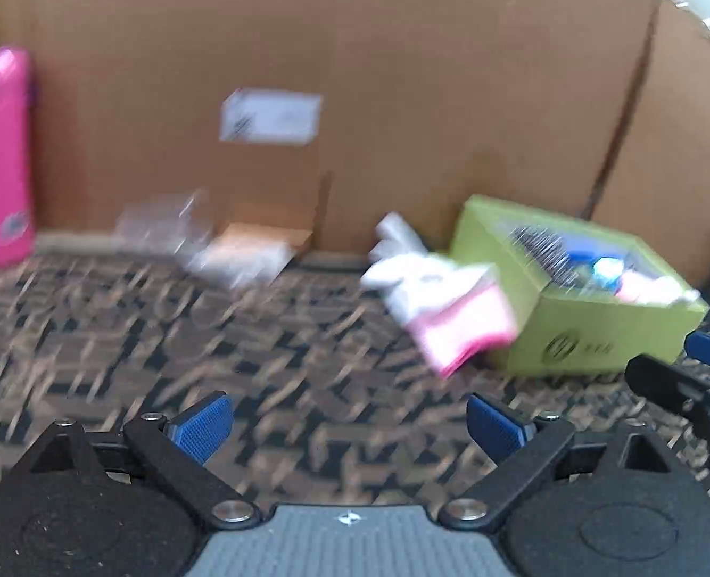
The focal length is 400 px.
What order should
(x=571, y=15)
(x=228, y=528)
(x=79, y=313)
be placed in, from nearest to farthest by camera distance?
(x=228, y=528), (x=79, y=313), (x=571, y=15)

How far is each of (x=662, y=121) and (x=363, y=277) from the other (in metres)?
0.442

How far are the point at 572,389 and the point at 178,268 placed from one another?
0.369m

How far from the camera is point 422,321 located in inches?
12.58

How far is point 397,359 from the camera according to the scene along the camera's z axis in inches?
11.76

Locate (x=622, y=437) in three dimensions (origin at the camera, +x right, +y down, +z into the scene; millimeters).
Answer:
(69, 38, 79)

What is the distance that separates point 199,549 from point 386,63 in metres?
0.352

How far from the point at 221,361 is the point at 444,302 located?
0.573 feet

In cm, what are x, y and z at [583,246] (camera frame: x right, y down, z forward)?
(27.9, -5.3, 42.6)

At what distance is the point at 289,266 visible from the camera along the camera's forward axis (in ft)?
1.230

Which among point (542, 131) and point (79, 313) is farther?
point (542, 131)

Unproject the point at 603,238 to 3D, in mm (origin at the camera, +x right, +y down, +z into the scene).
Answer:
(312, -65, 425)

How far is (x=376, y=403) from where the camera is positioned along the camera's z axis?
0.256m

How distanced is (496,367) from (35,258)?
0.438 m

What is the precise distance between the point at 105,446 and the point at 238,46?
0.309 m

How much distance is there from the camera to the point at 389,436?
23.5 cm

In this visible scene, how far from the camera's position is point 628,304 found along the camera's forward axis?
27.7 cm

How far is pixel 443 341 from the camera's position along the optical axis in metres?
0.306

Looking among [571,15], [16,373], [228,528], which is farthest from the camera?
[571,15]

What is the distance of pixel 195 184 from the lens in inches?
13.11

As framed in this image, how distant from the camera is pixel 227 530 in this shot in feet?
0.168

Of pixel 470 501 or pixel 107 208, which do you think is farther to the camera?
pixel 107 208
